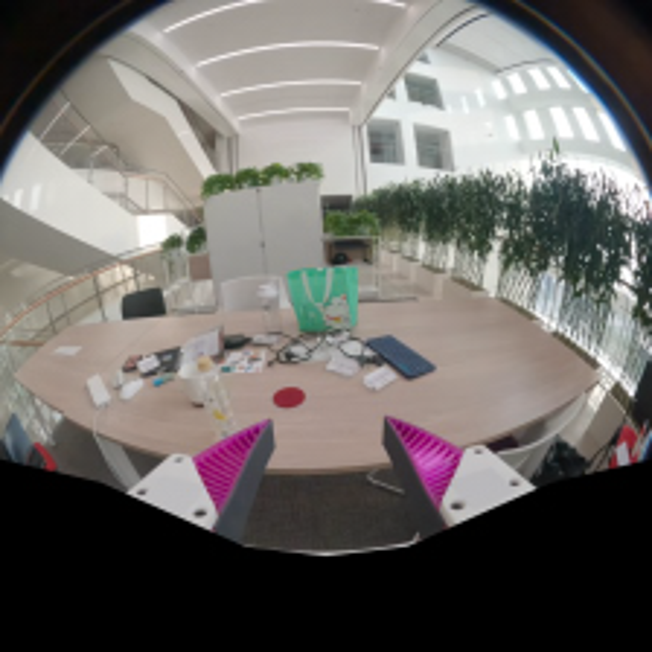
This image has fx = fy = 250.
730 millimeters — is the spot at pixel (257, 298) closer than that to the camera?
no
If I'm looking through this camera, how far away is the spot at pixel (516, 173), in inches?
64.1 inches
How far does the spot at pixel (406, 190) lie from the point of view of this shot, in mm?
3969 millimeters
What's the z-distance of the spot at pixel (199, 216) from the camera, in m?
6.300 meters
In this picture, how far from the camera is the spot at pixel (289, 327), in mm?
1120 millimeters
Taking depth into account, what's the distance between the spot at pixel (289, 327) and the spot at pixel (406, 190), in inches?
160.0 inches
